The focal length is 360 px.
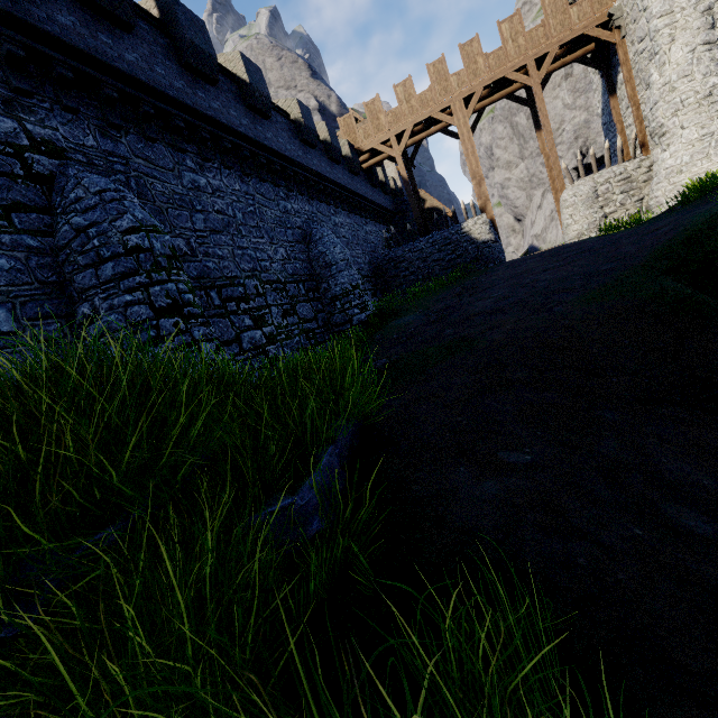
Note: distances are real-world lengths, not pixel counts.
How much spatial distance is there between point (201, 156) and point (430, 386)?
34.7 ft

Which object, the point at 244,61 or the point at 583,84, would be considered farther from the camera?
the point at 583,84

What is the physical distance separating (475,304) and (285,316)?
6723mm

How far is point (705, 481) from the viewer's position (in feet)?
11.4

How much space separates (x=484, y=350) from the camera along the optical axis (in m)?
6.96

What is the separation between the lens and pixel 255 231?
1298cm

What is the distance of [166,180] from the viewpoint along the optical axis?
9.89m

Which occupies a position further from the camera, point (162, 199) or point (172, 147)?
point (172, 147)

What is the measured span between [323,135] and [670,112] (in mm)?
15912

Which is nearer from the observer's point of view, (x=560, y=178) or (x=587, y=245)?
(x=587, y=245)

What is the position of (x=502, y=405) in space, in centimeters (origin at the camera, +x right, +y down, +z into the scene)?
(202, 66, 507)

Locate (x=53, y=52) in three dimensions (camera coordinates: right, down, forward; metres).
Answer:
(-6.35, -6.37, 7.46)

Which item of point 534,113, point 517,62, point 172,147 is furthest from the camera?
point 534,113

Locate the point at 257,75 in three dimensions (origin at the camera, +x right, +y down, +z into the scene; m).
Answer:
(-3.92, -10.94, 13.87)

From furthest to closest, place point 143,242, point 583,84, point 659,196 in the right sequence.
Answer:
point 583,84
point 659,196
point 143,242

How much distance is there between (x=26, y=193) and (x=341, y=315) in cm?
1089

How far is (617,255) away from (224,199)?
12.1 meters

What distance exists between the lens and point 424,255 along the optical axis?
2239cm

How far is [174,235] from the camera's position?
9.66m

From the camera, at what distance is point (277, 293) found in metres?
13.3

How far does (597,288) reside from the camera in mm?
7801

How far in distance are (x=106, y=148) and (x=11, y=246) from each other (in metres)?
3.65

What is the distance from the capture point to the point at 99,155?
8281 mm
